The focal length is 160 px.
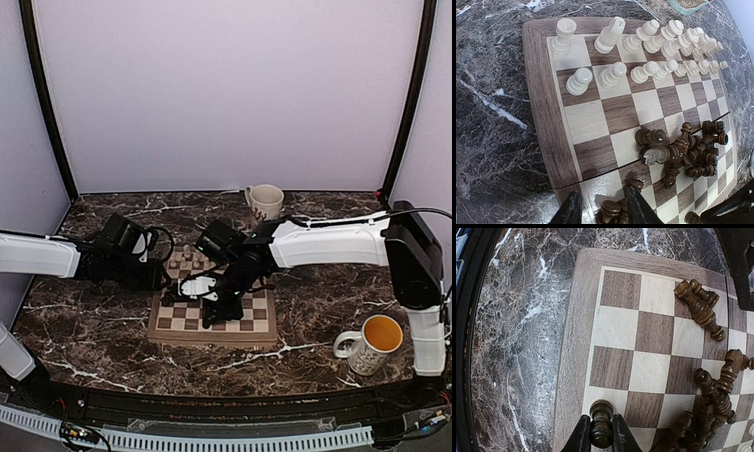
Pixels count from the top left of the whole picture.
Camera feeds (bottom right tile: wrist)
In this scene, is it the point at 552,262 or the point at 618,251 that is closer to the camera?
the point at 618,251

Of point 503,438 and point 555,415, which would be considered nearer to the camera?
point 555,415

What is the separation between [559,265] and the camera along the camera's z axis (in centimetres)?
14.8

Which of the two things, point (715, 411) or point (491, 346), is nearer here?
point (715, 411)

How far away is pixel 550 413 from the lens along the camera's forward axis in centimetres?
14.1

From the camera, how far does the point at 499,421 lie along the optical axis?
142 mm

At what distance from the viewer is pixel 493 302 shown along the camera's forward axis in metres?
0.149

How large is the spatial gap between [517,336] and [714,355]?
184 mm

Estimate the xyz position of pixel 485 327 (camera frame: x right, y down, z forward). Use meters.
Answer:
(-0.130, -0.015, 0.148)

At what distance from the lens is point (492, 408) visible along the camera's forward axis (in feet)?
0.468

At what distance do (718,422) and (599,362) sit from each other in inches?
4.50

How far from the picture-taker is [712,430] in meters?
0.099

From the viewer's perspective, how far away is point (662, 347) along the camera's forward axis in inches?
4.55

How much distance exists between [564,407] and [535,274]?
132 mm

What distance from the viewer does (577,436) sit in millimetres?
67

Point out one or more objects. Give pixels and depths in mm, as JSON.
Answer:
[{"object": "worktop", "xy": [516, 344], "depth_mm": 145}, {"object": "board", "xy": [572, 344], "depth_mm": 119}, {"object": "dark pawn", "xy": [601, 414], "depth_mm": 97}]

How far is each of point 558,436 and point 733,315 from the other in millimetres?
192

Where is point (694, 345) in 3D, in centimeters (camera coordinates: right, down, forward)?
(7.6, 0.4, 11.5)
